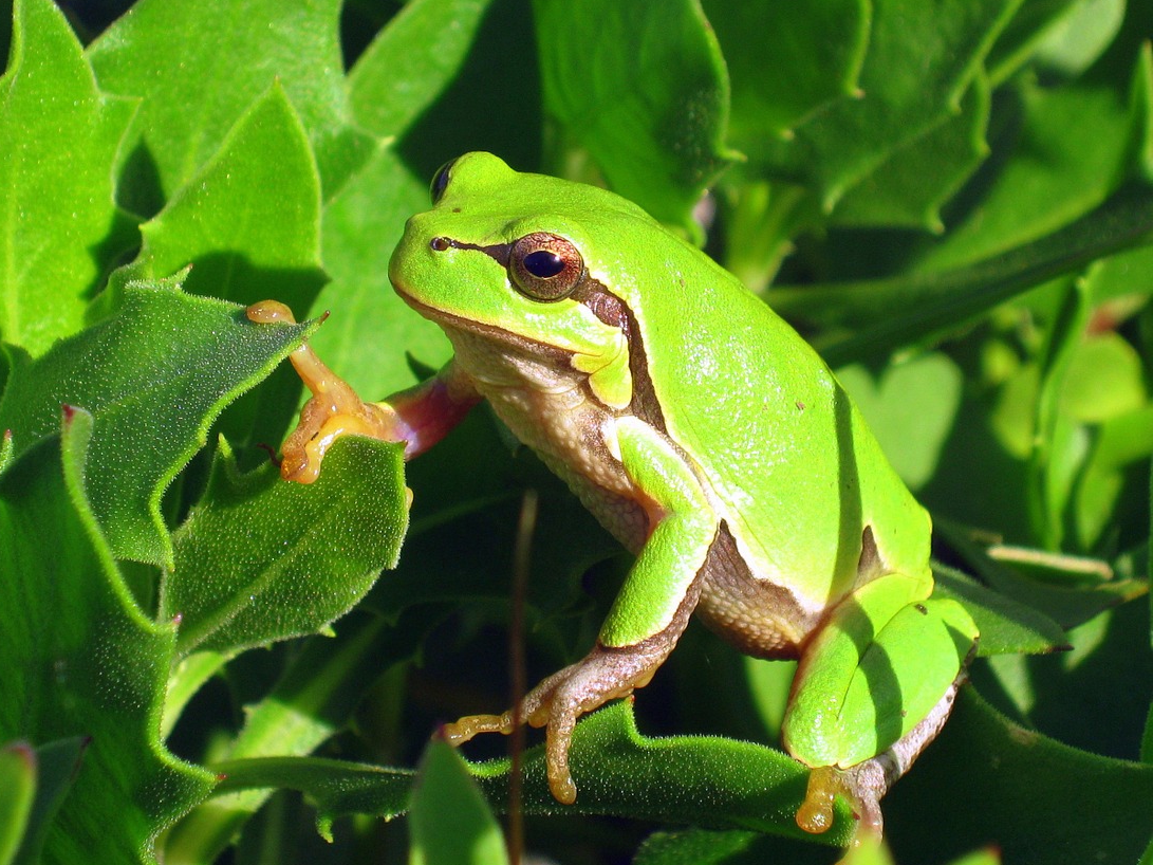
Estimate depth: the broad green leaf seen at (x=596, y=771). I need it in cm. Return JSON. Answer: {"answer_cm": 9.3}
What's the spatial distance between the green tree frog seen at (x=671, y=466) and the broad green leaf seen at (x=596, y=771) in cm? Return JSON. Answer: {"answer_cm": 2.5}
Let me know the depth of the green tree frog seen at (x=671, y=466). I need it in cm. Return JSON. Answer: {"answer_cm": 11.3}
